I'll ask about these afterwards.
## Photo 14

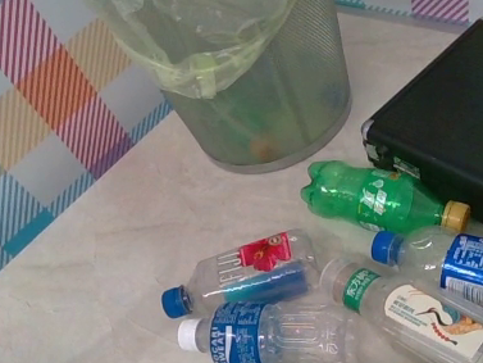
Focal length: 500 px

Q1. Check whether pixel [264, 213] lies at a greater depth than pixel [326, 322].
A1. yep

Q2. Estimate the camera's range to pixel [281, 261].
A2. 47.1 centimeters

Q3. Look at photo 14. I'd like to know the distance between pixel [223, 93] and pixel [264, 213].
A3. 15.1 centimeters

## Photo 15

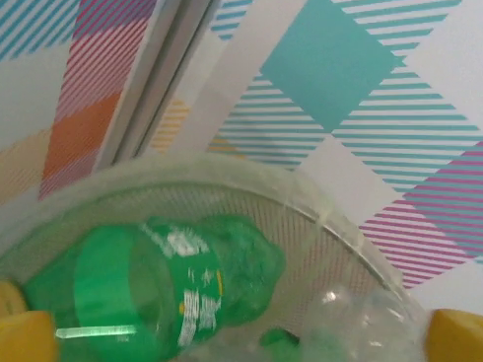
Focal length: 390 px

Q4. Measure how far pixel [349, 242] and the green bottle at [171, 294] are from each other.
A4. 12.8 centimeters

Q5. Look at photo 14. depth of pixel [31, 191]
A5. 75.2 centimeters

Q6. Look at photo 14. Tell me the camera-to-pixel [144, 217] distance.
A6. 65.9 centimeters

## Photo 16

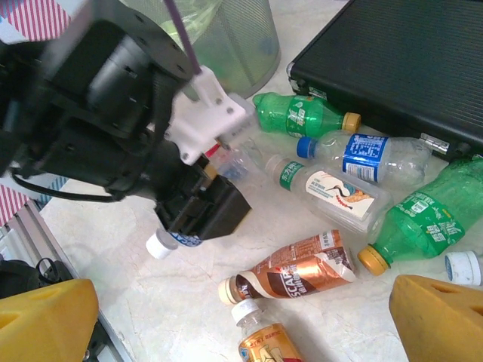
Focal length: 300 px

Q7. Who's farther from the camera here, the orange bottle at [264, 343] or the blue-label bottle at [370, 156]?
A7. the blue-label bottle

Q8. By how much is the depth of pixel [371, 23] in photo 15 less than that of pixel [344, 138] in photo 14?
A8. 32.5 centimeters

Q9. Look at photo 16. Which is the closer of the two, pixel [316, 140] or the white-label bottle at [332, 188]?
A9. the white-label bottle at [332, 188]

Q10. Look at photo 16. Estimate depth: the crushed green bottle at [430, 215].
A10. 28.5 centimeters

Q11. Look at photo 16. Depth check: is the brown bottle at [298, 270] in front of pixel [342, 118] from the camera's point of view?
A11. yep

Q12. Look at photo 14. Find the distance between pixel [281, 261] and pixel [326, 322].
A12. 8.1 centimeters

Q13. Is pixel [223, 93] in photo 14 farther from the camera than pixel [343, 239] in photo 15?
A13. yep

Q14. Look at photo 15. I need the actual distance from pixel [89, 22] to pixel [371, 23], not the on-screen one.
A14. 20.7 centimeters

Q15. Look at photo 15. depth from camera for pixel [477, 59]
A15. 27.7 centimeters

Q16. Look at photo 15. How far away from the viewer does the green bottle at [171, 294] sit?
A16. 14.6 centimeters

